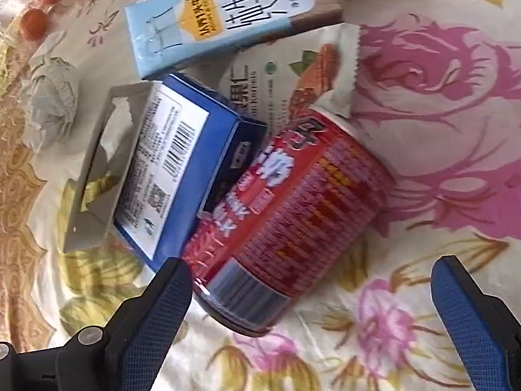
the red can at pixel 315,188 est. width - 5 cm
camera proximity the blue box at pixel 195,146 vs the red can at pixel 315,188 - the red can
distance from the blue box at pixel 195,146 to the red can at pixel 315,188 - 6 cm
